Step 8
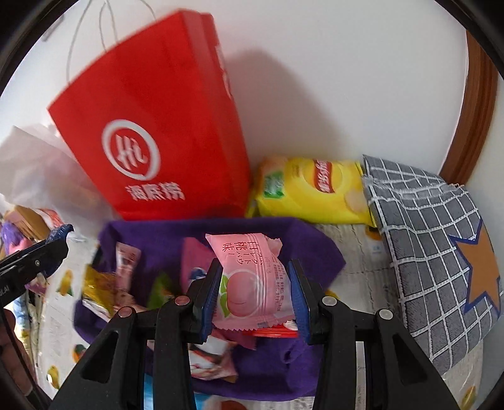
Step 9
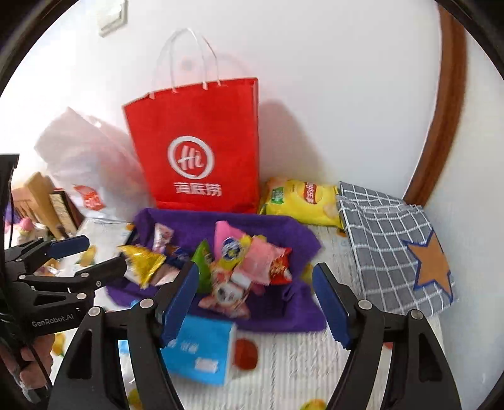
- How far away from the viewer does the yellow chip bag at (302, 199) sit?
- around 396 millimetres
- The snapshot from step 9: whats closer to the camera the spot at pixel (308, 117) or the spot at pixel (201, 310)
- the spot at pixel (201, 310)
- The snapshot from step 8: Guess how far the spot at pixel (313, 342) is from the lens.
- around 63 millimetres
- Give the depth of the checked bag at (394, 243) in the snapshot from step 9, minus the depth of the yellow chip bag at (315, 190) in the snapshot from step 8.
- 84 millimetres
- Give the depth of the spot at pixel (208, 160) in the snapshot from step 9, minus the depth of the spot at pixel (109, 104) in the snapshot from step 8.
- 178 millimetres
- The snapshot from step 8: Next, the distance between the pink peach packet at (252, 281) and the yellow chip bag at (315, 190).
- around 188 millimetres
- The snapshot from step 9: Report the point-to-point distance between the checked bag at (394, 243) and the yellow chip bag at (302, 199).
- around 228 millimetres
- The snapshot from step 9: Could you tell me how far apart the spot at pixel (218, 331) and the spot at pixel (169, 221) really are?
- around 266 millimetres
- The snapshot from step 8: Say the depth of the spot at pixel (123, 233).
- around 279 millimetres
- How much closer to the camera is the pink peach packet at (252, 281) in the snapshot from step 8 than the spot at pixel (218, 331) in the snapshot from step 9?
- 106 millimetres
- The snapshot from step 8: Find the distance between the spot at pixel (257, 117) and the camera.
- around 266 millimetres
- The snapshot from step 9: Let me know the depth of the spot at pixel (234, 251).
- around 284 millimetres
